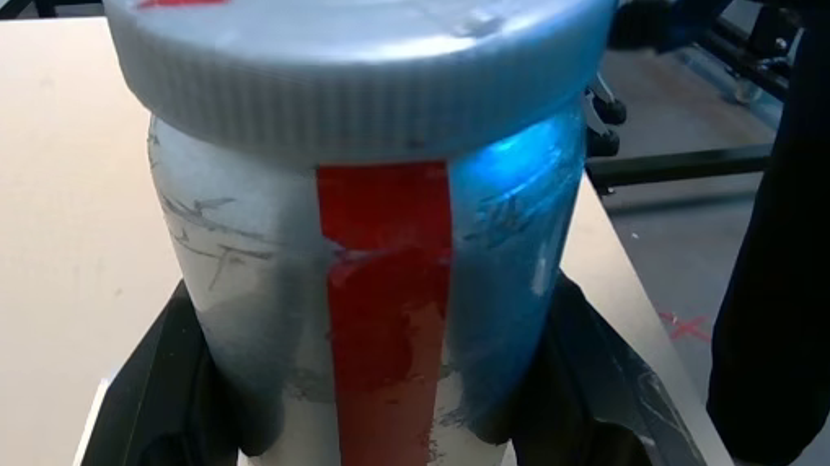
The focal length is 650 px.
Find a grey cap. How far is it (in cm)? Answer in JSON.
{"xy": [369, 15], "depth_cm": 6.7}
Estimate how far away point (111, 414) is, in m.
0.093
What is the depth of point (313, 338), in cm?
8.5
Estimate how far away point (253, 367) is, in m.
0.095
